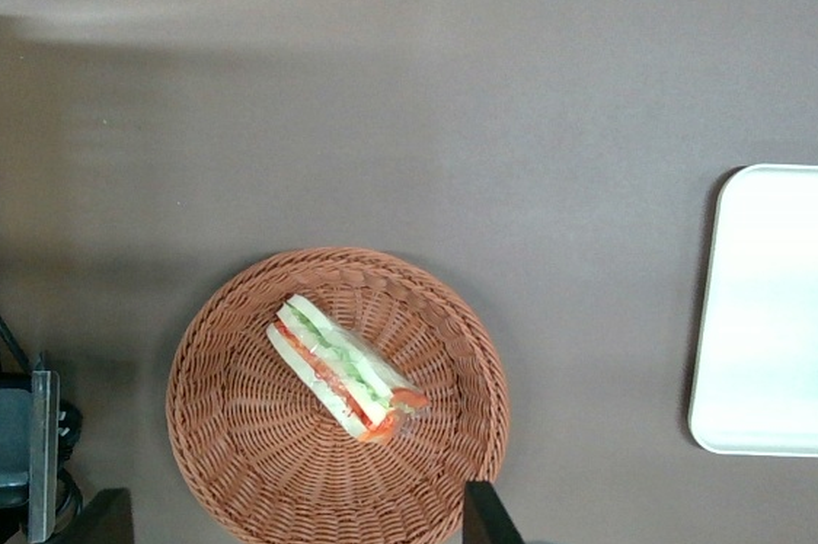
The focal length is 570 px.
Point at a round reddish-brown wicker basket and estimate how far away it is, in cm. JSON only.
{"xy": [240, 454], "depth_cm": 53.3}
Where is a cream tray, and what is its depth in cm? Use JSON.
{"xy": [780, 323], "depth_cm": 51.2}
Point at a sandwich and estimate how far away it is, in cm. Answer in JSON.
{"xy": [342, 370], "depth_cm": 42.4}
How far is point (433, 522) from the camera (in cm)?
50.1
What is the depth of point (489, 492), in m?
0.137
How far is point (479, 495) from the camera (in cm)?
13.4
